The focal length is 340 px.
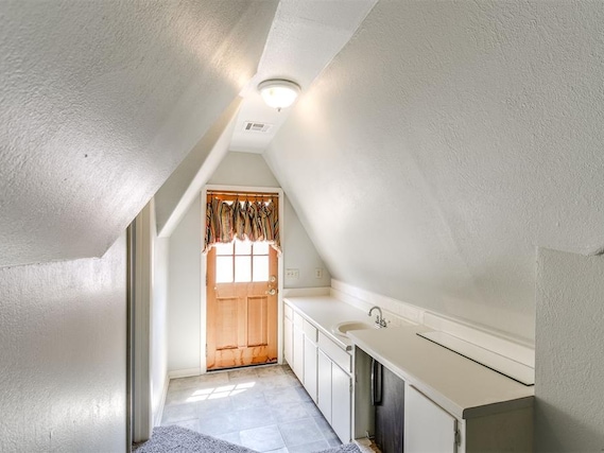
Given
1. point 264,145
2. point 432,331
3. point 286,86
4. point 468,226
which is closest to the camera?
point 468,226

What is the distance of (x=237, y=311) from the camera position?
3914 millimetres

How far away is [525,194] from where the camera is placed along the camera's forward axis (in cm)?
120

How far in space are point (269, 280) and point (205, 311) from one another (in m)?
0.77

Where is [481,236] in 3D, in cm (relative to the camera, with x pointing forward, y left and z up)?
(153, -83, -4)

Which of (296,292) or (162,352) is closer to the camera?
(162,352)

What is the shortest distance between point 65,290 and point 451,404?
1391mm

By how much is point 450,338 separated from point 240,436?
1.78 m

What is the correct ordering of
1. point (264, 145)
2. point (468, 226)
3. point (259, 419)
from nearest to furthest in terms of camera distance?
1. point (468, 226)
2. point (259, 419)
3. point (264, 145)

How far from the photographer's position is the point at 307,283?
4.07 metres

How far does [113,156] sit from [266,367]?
3629mm

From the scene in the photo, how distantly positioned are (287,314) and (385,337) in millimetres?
1950

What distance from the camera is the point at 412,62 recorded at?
1.24 metres

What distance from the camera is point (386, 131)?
1.61 meters

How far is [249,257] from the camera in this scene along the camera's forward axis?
394 cm

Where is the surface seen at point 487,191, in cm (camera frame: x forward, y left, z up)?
(134, -75, 14)

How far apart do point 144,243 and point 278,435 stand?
1.79 meters

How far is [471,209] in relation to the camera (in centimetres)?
148

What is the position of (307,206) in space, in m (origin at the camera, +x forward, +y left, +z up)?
(3.38, -0.06, 0.20)

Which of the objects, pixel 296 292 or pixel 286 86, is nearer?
pixel 286 86

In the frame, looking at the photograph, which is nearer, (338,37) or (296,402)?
(338,37)

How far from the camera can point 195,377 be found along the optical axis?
12.2ft

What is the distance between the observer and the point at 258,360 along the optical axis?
13.1 ft
